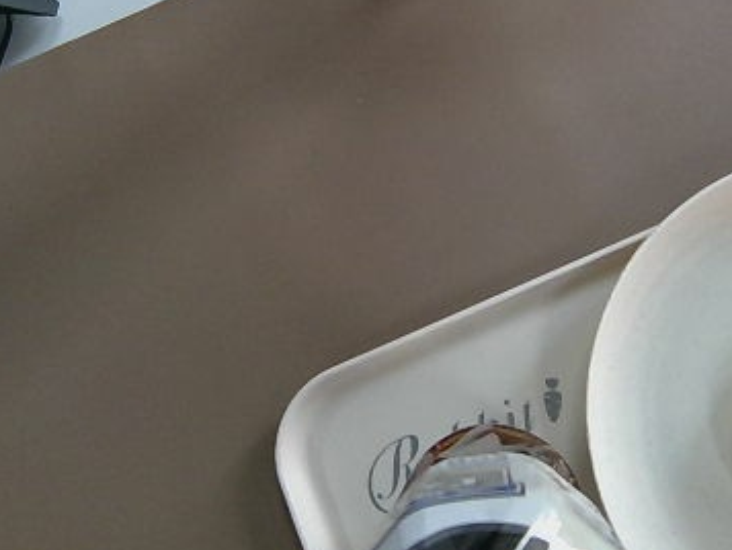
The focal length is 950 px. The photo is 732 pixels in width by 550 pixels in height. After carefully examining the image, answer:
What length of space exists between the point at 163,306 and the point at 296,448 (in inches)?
3.44

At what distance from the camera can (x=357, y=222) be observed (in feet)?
1.330

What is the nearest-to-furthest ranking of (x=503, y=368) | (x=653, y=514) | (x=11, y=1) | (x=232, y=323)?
(x=653, y=514) → (x=503, y=368) → (x=232, y=323) → (x=11, y=1)

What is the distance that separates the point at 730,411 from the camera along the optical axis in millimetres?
357

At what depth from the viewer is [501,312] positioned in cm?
38.3

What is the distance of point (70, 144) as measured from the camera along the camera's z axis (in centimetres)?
43.9

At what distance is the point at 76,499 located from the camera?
0.411m

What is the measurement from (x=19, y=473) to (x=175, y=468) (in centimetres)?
7.0

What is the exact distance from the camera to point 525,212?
0.391 m

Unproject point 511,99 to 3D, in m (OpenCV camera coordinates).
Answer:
(0.062, -0.075, 0.400)

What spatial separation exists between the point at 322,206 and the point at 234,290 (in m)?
0.052

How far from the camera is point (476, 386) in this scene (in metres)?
0.382

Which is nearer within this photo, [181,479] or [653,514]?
[653,514]

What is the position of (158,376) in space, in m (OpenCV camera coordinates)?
(-0.088, 0.043, 0.412)

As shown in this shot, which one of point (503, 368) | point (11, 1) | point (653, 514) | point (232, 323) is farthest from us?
point (11, 1)

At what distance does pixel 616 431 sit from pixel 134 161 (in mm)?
239

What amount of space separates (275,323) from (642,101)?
18.0cm

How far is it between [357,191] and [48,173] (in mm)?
146

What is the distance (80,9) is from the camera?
0.563 meters

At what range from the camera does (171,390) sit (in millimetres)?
410

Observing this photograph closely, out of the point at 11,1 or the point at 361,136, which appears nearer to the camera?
the point at 361,136

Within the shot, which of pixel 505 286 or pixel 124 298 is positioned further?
pixel 124 298

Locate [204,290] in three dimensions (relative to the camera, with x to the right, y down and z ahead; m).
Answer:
(-0.070, 0.006, 0.415)
